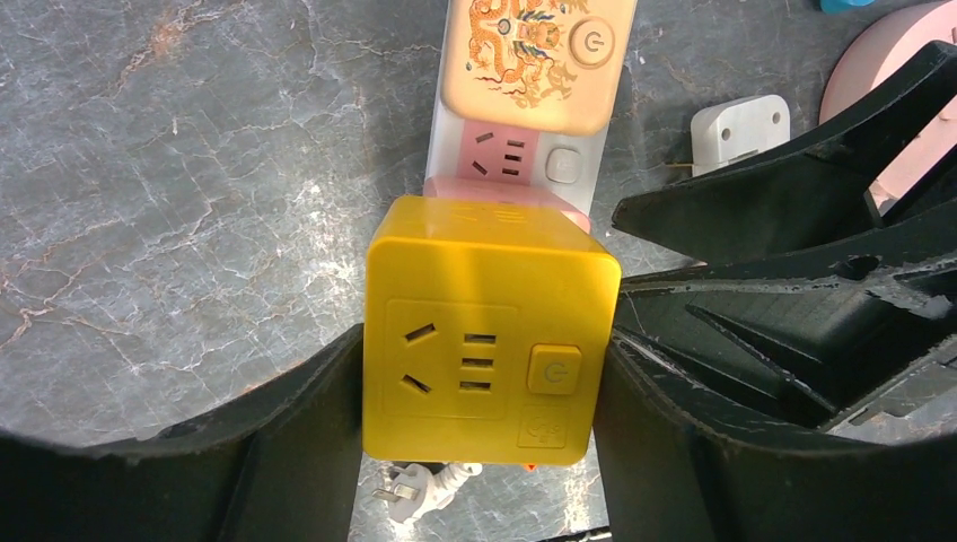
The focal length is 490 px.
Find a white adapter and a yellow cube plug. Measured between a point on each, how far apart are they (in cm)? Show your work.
White adapter: at (743, 127), depth: about 23.8 cm
Yellow cube plug: at (493, 281), depth: about 11.0 cm
Difference in the image plane: about 14.5 cm
Depth difference = 23.8 - 11.0 = 12.8 cm
Total distance = sqrt(difference in the image plane^2 + depth difference^2) = sqrt(14.5^2 + 12.8^2) = 19.3 cm
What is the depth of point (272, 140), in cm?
22.9
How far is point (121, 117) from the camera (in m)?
0.216
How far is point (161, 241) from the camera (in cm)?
23.5
